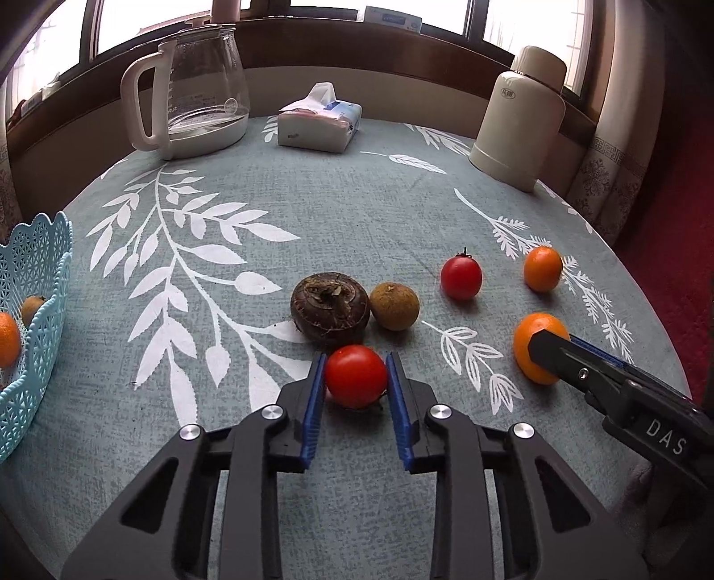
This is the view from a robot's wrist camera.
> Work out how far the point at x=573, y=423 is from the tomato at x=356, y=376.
It's about 0.149 m.
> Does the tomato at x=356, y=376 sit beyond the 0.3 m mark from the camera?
No.
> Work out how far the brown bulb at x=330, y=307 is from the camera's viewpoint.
Roughly 0.132 m.
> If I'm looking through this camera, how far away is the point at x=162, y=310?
Close to 0.137 m.
